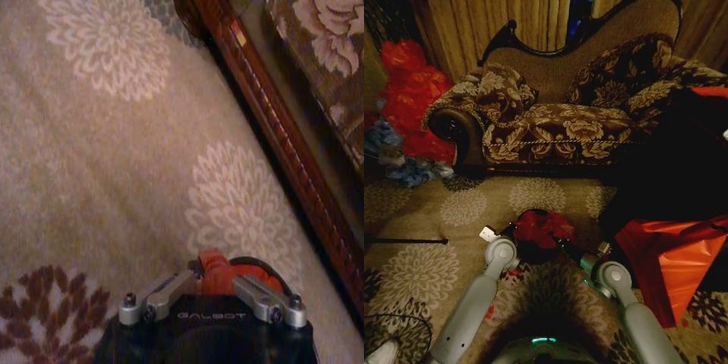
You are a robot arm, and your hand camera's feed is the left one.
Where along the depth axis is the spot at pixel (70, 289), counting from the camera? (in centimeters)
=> 41.4 centimeters or so.
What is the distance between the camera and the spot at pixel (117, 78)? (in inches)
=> I'd say 23.8 inches.
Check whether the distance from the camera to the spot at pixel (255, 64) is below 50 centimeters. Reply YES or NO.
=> NO
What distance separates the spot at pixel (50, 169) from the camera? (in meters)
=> About 0.455 meters from the camera.
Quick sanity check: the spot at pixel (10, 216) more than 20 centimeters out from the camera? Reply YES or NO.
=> YES
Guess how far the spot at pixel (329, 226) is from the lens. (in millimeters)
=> The spot at pixel (329, 226) sits about 702 millimeters away.
